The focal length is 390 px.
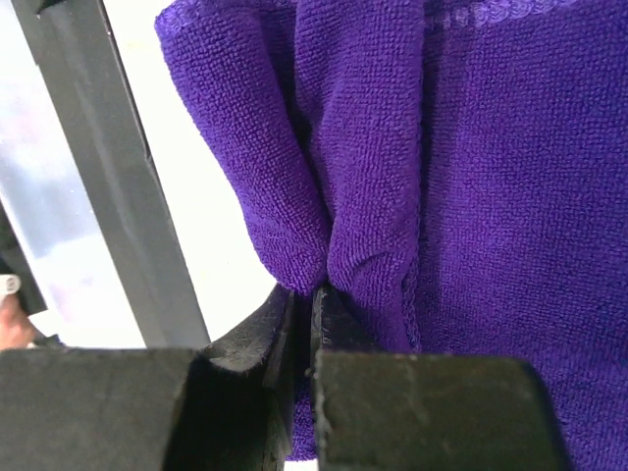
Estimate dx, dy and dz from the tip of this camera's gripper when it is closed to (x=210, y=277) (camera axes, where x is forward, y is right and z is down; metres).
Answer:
(0.082, -0.062, 0.008)

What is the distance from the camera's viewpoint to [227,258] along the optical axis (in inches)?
8.30

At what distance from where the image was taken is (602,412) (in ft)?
0.346

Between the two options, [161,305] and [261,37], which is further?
[161,305]

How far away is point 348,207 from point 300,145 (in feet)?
0.085

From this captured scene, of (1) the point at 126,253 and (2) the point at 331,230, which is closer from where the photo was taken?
(2) the point at 331,230

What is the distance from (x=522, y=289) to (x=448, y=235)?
0.085 ft

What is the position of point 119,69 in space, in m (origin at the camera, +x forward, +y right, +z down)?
(0.218, -0.116, -0.094)

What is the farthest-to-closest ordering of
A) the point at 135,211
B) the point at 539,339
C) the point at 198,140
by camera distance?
the point at 135,211
the point at 198,140
the point at 539,339

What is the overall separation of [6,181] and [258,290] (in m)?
0.510

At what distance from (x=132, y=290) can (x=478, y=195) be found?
11.75 inches

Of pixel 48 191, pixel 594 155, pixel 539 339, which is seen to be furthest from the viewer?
pixel 48 191

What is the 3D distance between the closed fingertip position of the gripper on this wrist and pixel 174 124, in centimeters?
11.7

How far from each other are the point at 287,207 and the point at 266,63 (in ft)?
0.129

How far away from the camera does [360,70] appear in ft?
0.316

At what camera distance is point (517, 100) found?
0.095 metres

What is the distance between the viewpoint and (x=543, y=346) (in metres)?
0.111

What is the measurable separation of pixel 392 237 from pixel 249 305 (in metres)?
0.127

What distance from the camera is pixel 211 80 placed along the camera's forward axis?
3.84 inches

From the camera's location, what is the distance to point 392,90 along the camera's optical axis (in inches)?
3.77

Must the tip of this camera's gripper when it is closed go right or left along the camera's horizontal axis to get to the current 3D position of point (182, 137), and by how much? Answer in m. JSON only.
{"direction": "left", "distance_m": 0.068}

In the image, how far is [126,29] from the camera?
20.2cm

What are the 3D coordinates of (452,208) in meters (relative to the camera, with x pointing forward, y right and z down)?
(0.115, 0.039, -0.007)

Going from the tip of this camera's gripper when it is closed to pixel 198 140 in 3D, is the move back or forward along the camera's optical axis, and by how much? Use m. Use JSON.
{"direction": "forward", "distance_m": 0.043}

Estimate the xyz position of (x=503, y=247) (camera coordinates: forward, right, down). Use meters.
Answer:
(0.109, 0.052, 0.004)

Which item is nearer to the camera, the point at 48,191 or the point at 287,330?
the point at 287,330

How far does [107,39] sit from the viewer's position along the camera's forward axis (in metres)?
0.216
